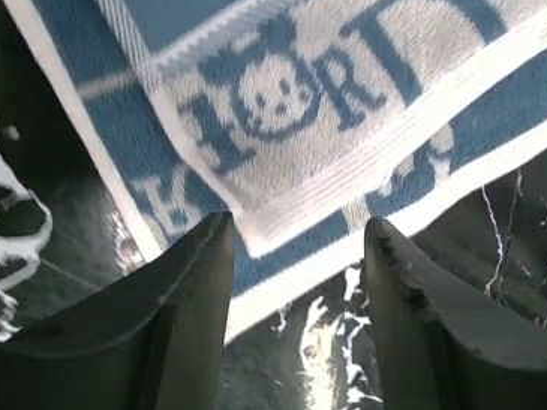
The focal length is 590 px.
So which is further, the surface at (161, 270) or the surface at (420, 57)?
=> The surface at (420, 57)
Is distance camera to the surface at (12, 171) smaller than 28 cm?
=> Yes
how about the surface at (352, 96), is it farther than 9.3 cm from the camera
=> Yes
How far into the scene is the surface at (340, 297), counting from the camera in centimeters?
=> 23.3 cm
